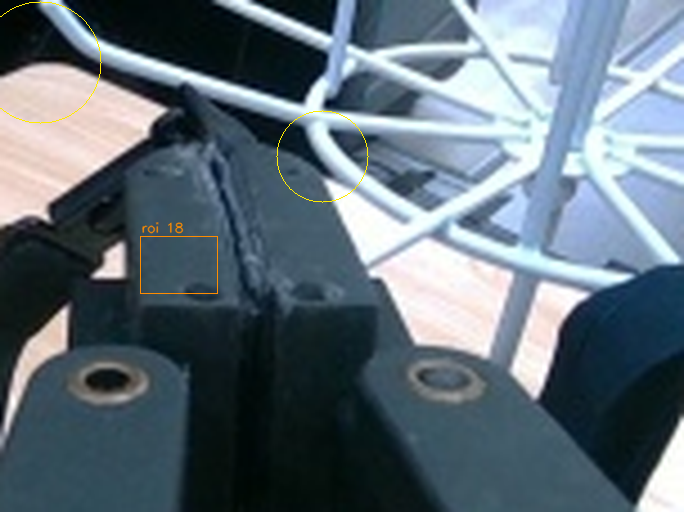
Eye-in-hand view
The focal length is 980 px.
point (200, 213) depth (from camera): 95 mm
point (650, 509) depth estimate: 411 mm
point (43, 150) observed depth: 548 mm
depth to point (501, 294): 510 mm
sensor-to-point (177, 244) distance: 89 mm
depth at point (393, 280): 503 mm
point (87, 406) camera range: 66 mm
